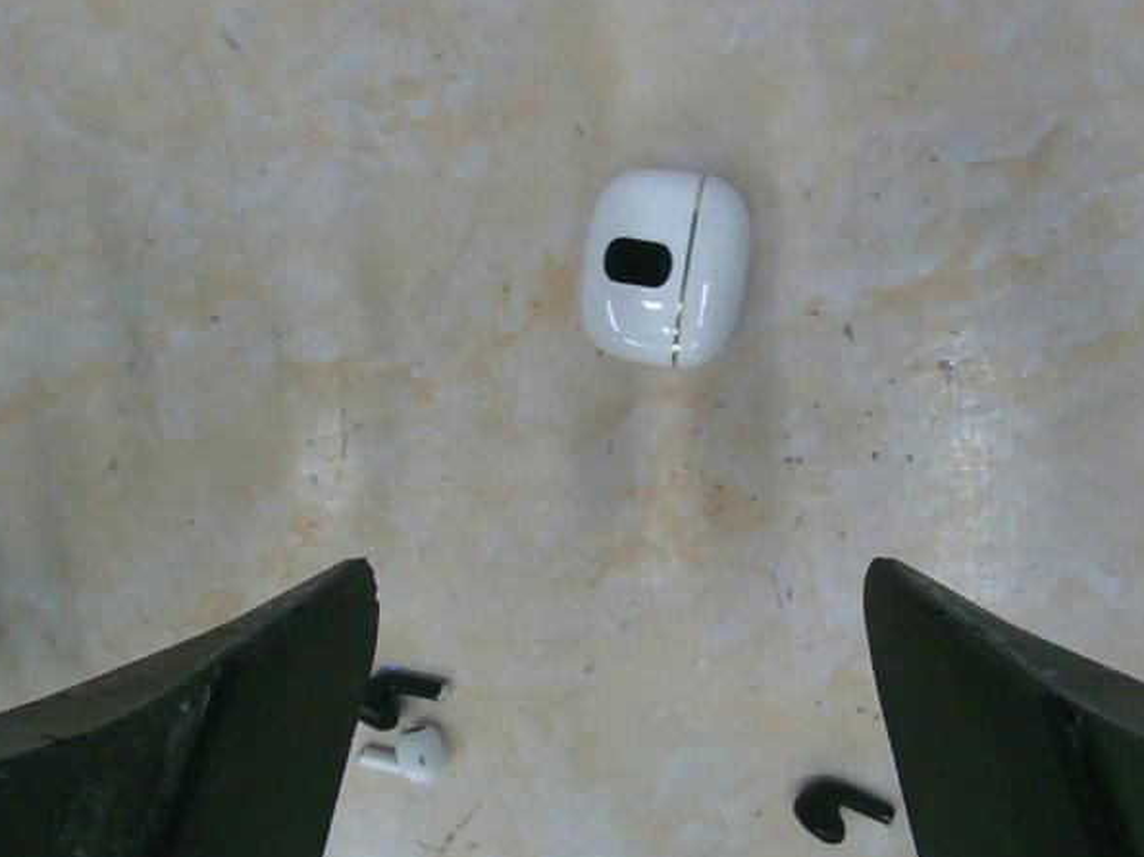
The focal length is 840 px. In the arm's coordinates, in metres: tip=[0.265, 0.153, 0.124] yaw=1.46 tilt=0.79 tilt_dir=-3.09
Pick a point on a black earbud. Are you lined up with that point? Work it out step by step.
Black earbud: pixel (825, 796)
Going straight down, the gripper lands at: (683, 495)
Offset right in the image ~ 0.046 m
Offset up in the image ~ -0.096 m
Image right, in the arm's axes = (cos(yaw), sin(yaw)) = (cos(1.46), sin(1.46)) = (0.111, 0.994)
Image up, in the arm's axes = (-sin(yaw), cos(yaw)) = (-0.994, 0.111)
Move = offset right * image right + offset up * image up = 0.046 * (0.111, 0.994) + (-0.096) * (-0.994, 0.111) = (0.101, 0.035) m
Target = tip + move = (0.265, 0.153) + (0.101, 0.035) = (0.366, 0.188) m
Length of the move = sqrt(0.101**2 + 0.035**2) = 0.107 m
Lined up (within 0.02 m)? 0.107 >= 0.02, so no
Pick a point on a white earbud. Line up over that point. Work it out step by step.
White earbud: pixel (416, 761)
Going straight down, the gripper lands at: (683, 495)
Offset right in the image ~ -0.085 m
Offset up in the image ~ -0.088 m
Image right, in the arm's axes = (cos(yaw), sin(yaw)) = (cos(1.46), sin(1.46)) = (0.111, 0.994)
Image up, in the arm's axes = (-sin(yaw), cos(yaw)) = (-0.994, 0.111)
Move = offset right * image right + offset up * image up = -0.085 * (0.111, 0.994) + (-0.088) * (-0.994, 0.111) = (0.078, -0.094) m
Target = tip + move = (0.265, 0.153) + (0.078, -0.094) = (0.343, 0.059) m
Length of the move = sqrt(0.078**2 + (-0.094)**2) = 0.122 m
Lined up to begin with (within 0.02 m)? 0.122 >= 0.02, so no
